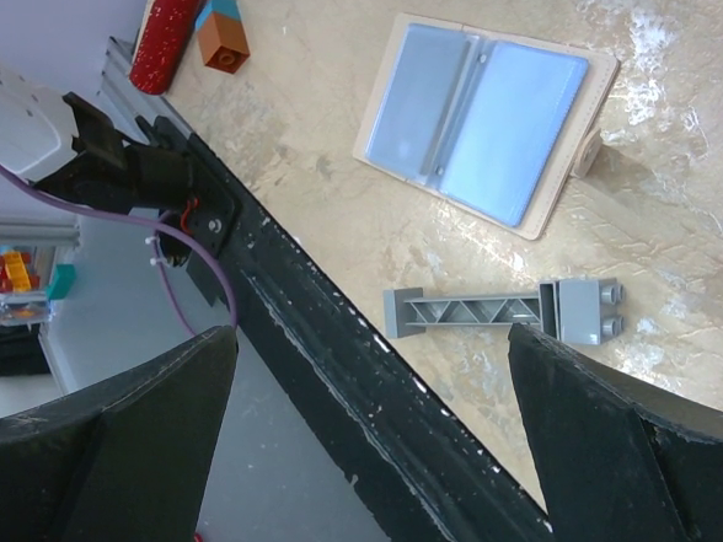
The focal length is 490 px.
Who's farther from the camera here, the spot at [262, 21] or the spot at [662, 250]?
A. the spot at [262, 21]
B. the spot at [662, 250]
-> A.
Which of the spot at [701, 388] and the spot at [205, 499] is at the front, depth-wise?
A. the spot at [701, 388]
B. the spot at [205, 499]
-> A.
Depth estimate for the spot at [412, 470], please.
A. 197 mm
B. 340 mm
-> B.
